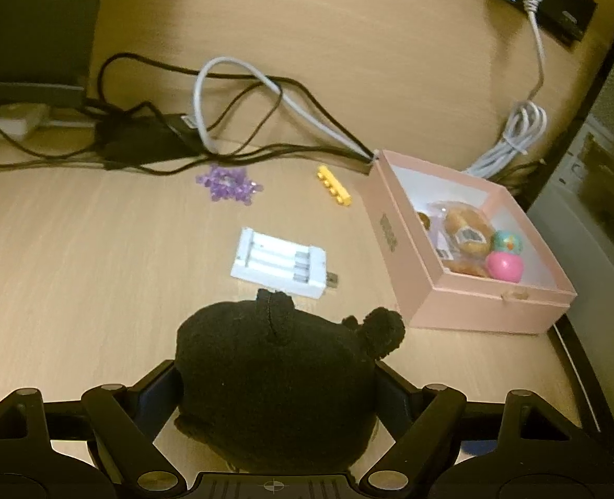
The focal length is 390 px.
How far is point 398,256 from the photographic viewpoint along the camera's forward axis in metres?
0.359

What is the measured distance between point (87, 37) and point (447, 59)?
1.258 ft

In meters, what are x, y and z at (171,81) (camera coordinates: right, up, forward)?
(-0.148, 0.191, 0.394)

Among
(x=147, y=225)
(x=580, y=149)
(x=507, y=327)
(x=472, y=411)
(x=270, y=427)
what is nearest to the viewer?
(x=472, y=411)

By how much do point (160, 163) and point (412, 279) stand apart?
273mm

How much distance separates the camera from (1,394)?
16.8cm

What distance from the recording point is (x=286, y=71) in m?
0.408

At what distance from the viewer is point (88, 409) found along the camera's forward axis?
76mm

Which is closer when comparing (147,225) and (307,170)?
(147,225)

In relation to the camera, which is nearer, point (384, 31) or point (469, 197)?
point (384, 31)

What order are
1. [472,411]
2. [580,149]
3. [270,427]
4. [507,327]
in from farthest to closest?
[580,149], [507,327], [270,427], [472,411]

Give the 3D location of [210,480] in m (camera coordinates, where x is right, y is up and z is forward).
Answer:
(-0.016, -0.040, 0.058)

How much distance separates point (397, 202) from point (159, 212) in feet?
0.737

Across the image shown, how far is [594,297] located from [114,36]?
596 millimetres

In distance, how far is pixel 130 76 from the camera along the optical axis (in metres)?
0.380

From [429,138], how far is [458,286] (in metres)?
0.253

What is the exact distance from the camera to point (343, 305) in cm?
32.1

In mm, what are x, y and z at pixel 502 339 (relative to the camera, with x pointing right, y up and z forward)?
(204, -89, 361)

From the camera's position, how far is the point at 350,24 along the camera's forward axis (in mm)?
377

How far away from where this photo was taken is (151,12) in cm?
33.7

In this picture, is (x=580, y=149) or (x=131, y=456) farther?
(x=580, y=149)

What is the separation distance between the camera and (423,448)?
70 mm

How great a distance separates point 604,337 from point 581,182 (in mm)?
216
